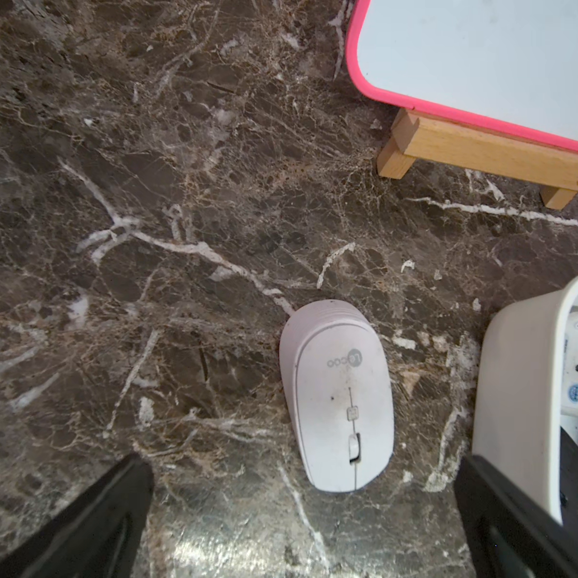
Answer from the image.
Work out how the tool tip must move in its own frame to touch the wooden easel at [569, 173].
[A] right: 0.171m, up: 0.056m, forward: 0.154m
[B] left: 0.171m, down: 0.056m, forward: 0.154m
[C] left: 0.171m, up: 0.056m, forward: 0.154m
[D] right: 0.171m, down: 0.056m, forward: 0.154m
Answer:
[A] right: 0.171m, up: 0.056m, forward: 0.154m
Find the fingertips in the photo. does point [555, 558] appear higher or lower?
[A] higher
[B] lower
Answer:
[B] lower
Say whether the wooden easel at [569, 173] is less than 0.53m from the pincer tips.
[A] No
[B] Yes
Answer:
[B] Yes
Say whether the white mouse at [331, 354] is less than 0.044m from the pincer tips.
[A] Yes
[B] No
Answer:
[B] No
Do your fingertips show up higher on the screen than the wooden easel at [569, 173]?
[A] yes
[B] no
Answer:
[B] no
